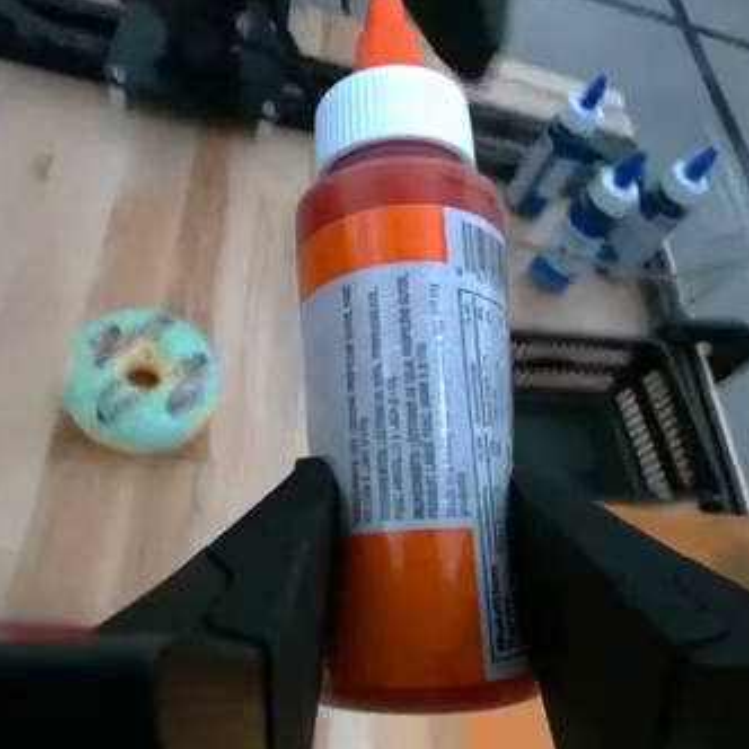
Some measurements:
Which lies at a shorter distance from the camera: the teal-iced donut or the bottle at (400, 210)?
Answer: the bottle
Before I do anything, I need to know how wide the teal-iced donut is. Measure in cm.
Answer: approximately 7.4cm
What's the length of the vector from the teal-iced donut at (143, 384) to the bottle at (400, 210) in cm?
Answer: approximately 30.5cm
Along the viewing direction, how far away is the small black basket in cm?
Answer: approximately 49.2cm
